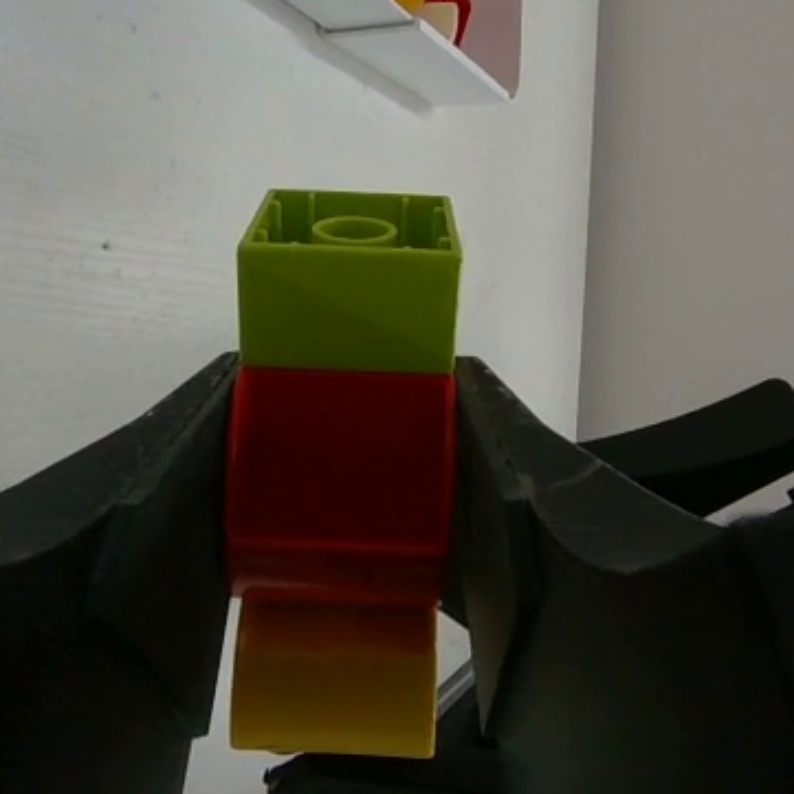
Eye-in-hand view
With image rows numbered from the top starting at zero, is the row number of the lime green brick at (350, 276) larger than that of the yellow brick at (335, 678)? No.
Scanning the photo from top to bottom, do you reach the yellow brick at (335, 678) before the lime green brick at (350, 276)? No.
